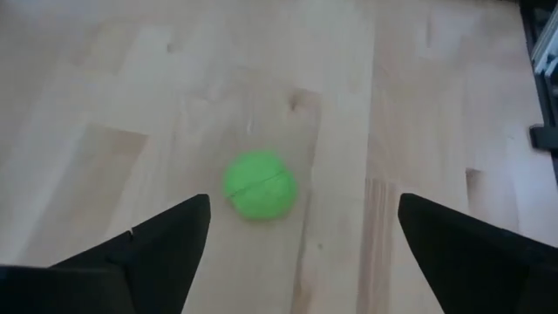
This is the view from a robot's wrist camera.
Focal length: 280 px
Should the TCP slide left or right to align with the ball? Answer: left
How far ahead of your fingertips is the ball, counting only the way the gripper faces? (in centimetres) Answer: 7.2 cm
